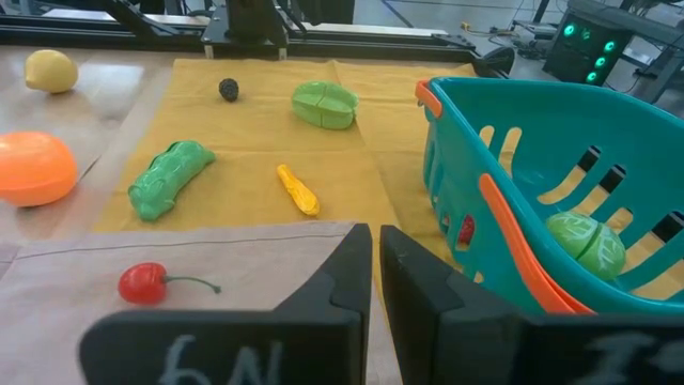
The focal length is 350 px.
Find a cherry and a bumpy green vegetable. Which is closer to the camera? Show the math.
Cherry: at (143, 279), depth ≈ 20.0 cm
Bumpy green vegetable: at (179, 164), depth ≈ 27.6 cm
Compare the depths: 20.0 < 27.6
Closer: cherry
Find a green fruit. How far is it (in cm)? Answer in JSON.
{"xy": [592, 244], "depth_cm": 22.6}
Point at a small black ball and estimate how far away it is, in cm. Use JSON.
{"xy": [229, 90], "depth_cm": 39.9}
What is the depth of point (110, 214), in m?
0.256
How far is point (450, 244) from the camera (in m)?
0.250
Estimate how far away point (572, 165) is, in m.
0.302
